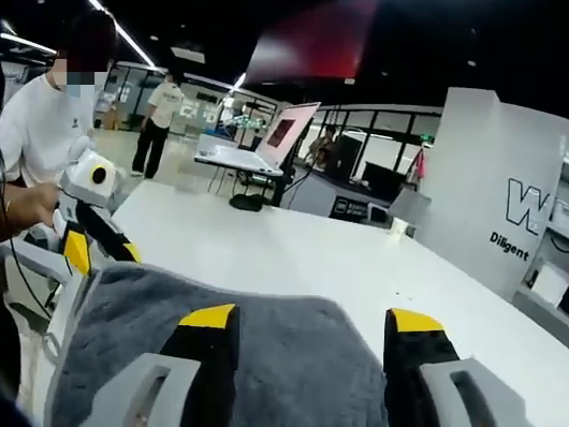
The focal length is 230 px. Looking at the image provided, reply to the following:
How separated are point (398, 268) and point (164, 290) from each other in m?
0.530

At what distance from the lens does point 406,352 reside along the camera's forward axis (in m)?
0.062

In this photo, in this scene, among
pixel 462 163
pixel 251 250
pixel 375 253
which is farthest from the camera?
pixel 462 163

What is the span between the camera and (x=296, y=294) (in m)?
0.335

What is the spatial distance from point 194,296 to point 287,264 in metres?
0.204

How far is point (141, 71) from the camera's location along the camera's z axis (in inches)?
142.13

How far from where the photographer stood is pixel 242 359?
19.0 centimetres

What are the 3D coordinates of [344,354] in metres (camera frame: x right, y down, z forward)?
(0.063, 0.159, 0.214)

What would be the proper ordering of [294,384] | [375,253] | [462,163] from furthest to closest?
1. [462,163]
2. [375,253]
3. [294,384]

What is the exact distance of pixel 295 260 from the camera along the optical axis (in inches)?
17.56

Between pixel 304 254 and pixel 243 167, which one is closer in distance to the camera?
pixel 304 254

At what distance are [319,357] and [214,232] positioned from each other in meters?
0.333

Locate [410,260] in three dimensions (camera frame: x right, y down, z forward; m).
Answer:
(0.385, 0.148, 0.613)

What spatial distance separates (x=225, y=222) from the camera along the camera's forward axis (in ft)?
1.729

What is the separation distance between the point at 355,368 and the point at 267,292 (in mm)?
169

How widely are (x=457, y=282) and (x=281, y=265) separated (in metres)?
0.539

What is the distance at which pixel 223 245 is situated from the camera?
42.4 cm

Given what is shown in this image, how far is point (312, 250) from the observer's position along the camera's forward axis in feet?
1.694

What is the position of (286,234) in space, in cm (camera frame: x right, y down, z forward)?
(0.4, 5.2, 56.9)

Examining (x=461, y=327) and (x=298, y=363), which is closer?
(x=298, y=363)

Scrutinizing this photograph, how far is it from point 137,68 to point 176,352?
5.835m

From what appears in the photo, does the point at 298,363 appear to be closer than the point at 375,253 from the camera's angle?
Yes

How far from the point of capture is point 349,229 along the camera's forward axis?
77.4 centimetres
